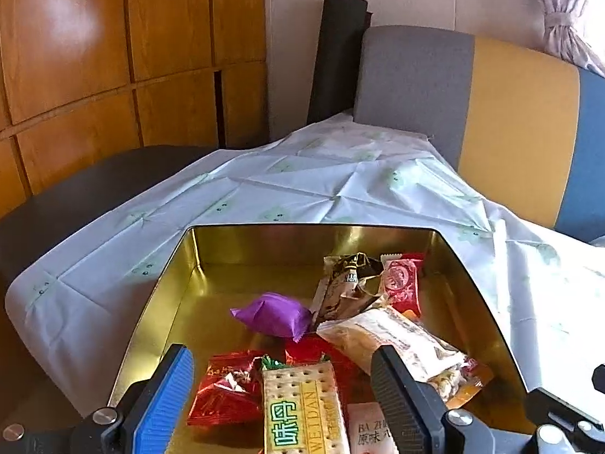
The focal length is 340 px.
width across the purple snack packet located at x=275, y=315:
3 centimeters
camera-to-purple snack packet located at x=275, y=315 distance:
26 centimeters
the purple snack packet located at x=275, y=315 real-world length:
5 centimeters
